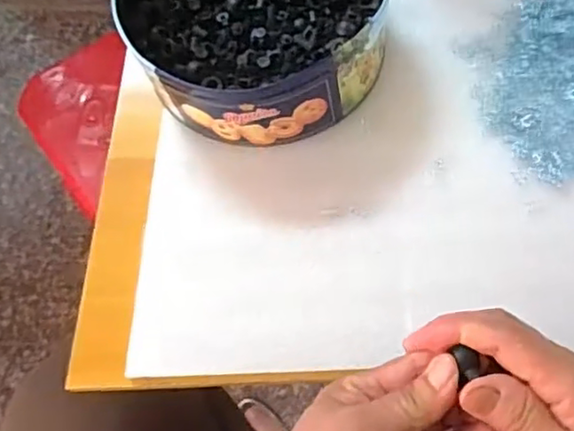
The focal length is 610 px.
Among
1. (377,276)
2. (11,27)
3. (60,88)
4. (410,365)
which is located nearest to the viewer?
(410,365)

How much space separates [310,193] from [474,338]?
212 mm

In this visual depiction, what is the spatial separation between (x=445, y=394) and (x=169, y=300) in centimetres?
22.5

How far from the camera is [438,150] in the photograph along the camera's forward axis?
1.479 ft

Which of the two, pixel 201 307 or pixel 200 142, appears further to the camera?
pixel 200 142

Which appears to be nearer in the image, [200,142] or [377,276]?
[377,276]

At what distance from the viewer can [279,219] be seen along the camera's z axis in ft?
1.485

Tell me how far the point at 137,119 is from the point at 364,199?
0.187 metres

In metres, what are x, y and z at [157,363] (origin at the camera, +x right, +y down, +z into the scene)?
(-0.079, 0.096, 0.425)

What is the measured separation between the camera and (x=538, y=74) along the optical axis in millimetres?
462

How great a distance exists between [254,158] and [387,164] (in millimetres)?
101

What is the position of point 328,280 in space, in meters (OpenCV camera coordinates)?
(0.033, 0.045, 0.433)

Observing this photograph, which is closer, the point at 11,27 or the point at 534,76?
the point at 534,76

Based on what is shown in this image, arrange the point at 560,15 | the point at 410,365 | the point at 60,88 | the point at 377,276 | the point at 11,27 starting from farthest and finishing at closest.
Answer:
the point at 11,27 > the point at 60,88 > the point at 560,15 > the point at 377,276 > the point at 410,365

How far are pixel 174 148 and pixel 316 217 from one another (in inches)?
4.78

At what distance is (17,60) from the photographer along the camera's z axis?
1.196 m

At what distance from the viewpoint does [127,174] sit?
0.490 metres

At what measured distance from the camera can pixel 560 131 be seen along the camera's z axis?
440 millimetres

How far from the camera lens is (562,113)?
445mm

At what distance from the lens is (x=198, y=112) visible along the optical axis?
1.509ft

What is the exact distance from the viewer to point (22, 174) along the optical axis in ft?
3.672

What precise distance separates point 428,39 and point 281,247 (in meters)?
0.212

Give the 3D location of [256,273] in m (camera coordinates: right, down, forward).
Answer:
(-0.017, 0.040, 0.440)
